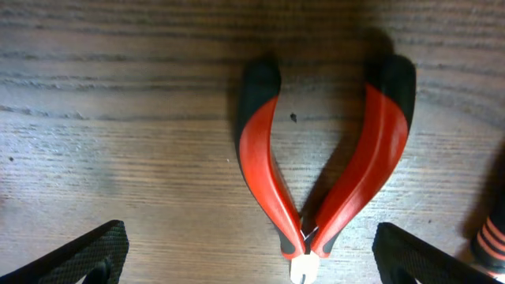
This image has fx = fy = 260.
Which way is the pliers from the gripper, left or right?
A: left B: right
B: right
The pliers relative to the end effector axis, up/down, as seen from the wrist camera?
A: down 0.059m B: up 0.059m
B: up 0.059m
